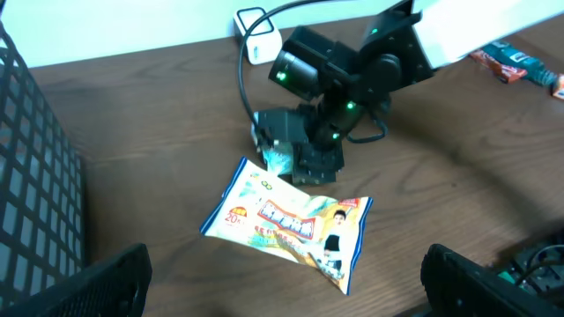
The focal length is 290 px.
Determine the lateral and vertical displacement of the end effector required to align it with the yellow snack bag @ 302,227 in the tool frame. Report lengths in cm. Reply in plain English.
The alignment correction needed for the yellow snack bag @ 302,227 in the gripper's own frame is 2.6 centimeters right and 20.0 centimeters down.
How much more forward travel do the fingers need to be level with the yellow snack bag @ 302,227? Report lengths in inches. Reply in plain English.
In the pointing direction, the distance still to close between the jaws and the yellow snack bag @ 302,227 is 10.1 inches.
